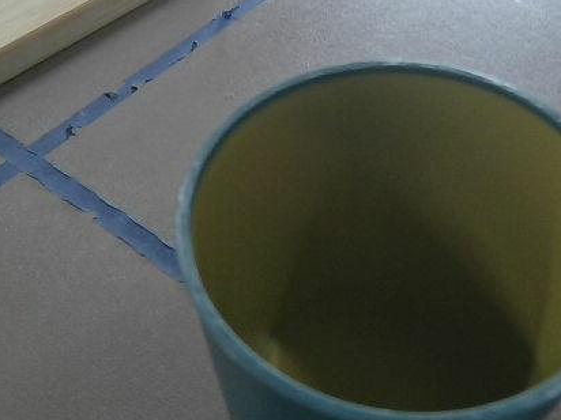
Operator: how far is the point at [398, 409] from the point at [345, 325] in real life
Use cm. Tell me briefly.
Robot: From the point at [345, 325] to the point at [398, 409] it is 2.8 cm.
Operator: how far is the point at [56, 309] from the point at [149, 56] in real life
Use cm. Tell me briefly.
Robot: From the point at [149, 56] to the point at [56, 309] it is 13.8 cm.
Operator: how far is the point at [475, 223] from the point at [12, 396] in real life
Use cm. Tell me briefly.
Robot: From the point at [12, 396] to the point at [475, 223] it is 14.4 cm.
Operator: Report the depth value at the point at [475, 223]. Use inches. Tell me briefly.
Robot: The distance between the lens and the point at [475, 223] is 6.1 in.
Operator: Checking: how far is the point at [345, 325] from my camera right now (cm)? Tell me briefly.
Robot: The range from the camera to the point at [345, 325] is 19.5 cm.
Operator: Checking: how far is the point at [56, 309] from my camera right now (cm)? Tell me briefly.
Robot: The camera sees the point at [56, 309] at a depth of 21.3 cm.
